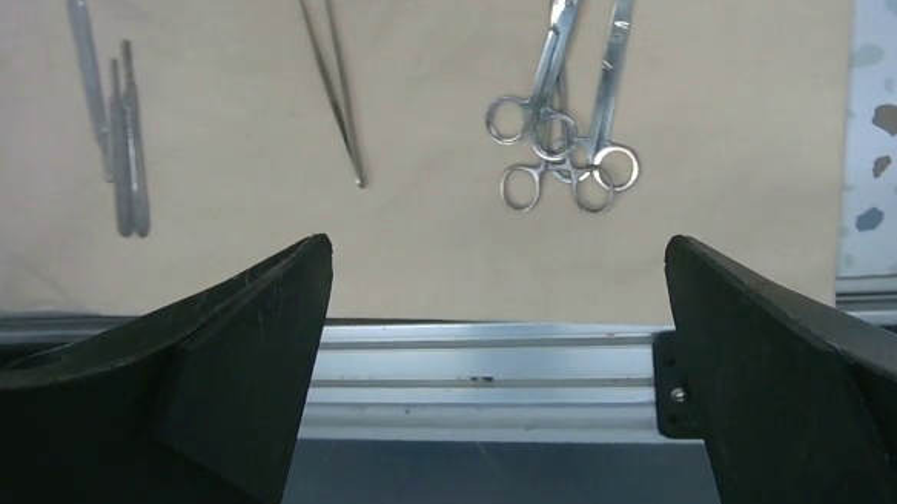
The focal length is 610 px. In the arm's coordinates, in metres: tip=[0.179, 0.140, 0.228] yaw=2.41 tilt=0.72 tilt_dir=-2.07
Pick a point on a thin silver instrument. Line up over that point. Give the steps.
Thin silver instrument: at (77, 5)
Going straight down, the gripper lands at: (574, 145)
Offset right in the image ~ -0.327 m
Offset up in the image ~ 0.086 m
Image right, in the arm's axes = (cos(yaw), sin(yaw)) = (cos(2.41), sin(2.41)) = (-0.744, 0.668)
Image up, in the arm's axes = (-sin(yaw), cos(yaw)) = (-0.668, -0.744)
Move = offset right * image right + offset up * image up = -0.327 * (-0.744, 0.668) + 0.086 * (-0.668, -0.744) = (0.186, -0.282) m
Goal = tip + move = (0.179, 0.140) + (0.186, -0.282) = (0.365, -0.142) m
Length of the move = sqrt(0.186**2 + (-0.282)**2) = 0.338 m
Lined up already (within 0.02 m)? 0.338 >= 0.02, so no
